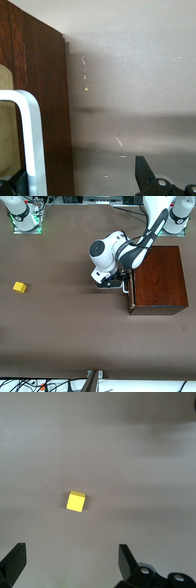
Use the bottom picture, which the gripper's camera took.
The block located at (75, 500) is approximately 0.051 m in width.
